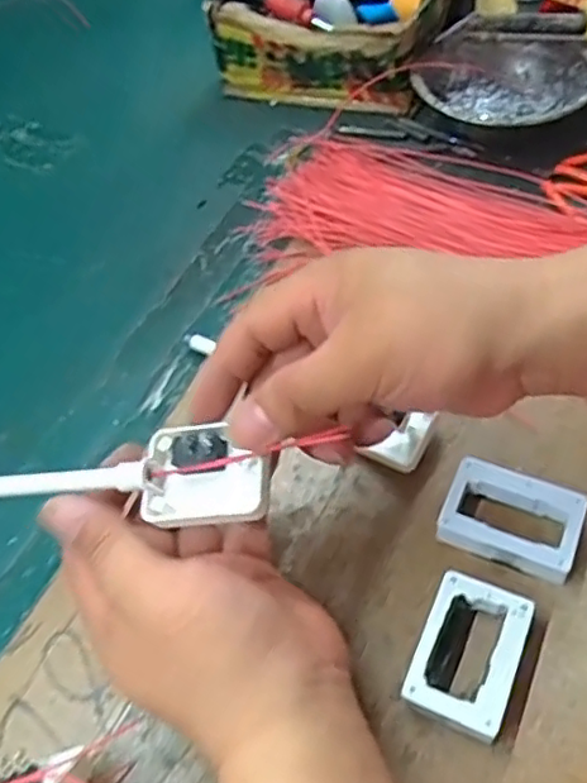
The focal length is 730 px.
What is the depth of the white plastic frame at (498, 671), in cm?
30.3
